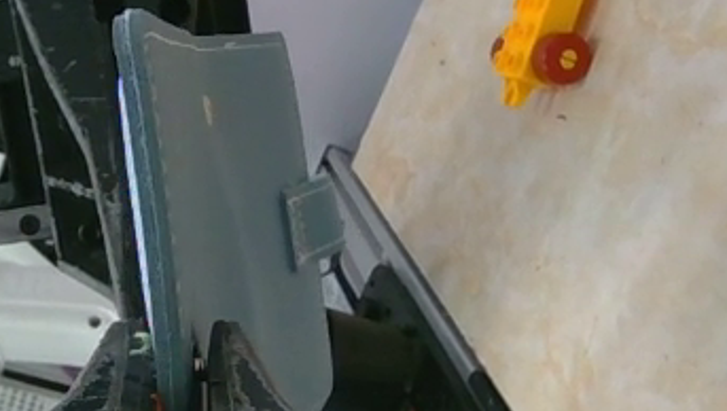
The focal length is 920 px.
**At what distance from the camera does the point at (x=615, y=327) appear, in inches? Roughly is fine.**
17 in.

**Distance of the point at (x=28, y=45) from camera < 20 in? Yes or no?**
Yes.

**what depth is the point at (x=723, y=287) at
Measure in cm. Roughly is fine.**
38 cm.

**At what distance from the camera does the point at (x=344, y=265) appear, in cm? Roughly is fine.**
71 cm.

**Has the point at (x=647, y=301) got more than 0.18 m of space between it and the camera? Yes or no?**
Yes.

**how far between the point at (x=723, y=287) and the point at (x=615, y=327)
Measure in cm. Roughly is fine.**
6 cm.

